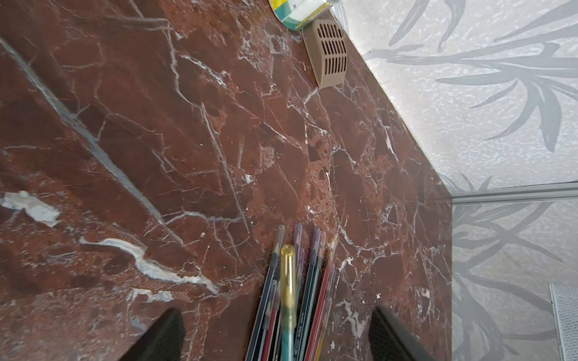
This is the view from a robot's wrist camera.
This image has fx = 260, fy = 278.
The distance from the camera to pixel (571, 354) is 55.8 cm.
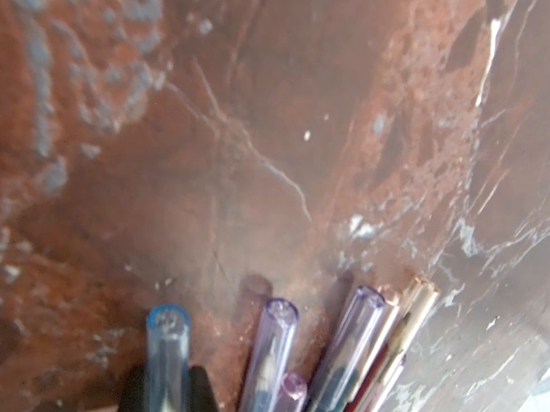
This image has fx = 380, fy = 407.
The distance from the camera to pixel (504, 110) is 16.4 cm.
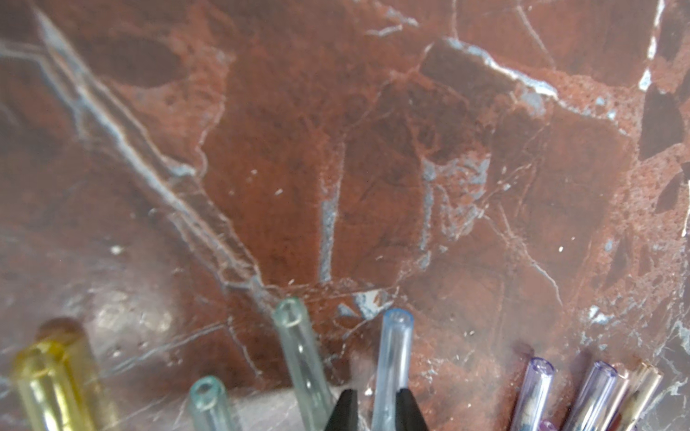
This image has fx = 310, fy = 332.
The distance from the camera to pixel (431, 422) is 11.7 cm.
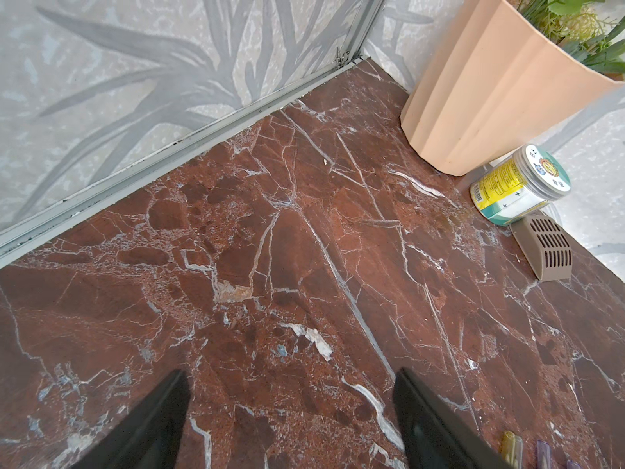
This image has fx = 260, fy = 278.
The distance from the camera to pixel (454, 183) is 44.6 cm.
